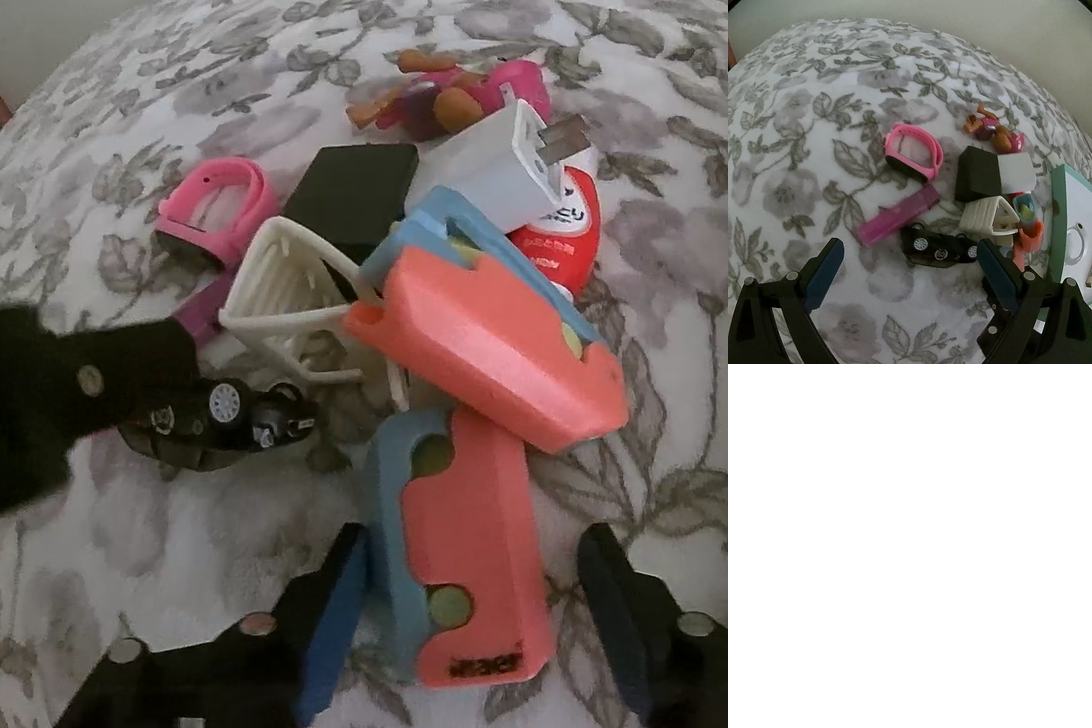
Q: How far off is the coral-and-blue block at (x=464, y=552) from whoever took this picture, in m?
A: 0.098
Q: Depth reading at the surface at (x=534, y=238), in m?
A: 0.128
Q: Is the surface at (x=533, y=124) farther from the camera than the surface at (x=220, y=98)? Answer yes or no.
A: No.
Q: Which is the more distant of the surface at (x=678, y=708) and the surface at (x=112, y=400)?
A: surface at (x=112, y=400)
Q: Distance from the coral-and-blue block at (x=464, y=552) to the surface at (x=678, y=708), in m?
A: 0.058
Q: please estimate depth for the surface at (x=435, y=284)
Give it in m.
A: 0.087
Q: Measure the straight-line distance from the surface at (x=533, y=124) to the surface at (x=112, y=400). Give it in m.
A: 0.133
